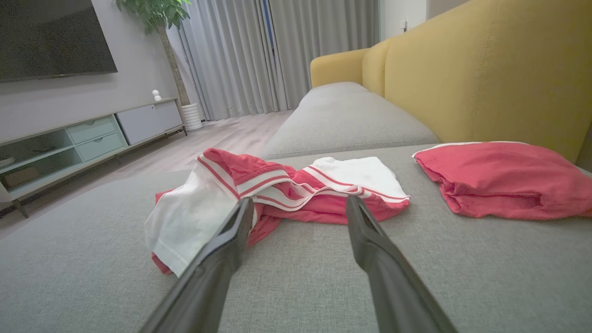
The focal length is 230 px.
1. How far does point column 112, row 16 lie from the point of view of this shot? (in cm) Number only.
243.1
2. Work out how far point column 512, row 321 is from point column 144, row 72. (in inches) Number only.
146.5
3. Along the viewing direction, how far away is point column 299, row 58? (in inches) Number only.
136.8
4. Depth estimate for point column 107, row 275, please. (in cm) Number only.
26.3
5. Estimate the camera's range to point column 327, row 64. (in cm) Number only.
264.7
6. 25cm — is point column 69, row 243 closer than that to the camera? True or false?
False
